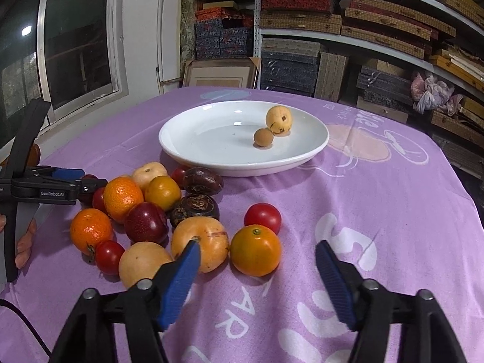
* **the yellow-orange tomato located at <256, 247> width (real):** 1.5 inches
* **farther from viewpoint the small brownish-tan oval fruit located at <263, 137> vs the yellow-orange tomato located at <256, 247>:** The small brownish-tan oval fruit
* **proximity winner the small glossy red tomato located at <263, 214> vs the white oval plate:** The small glossy red tomato
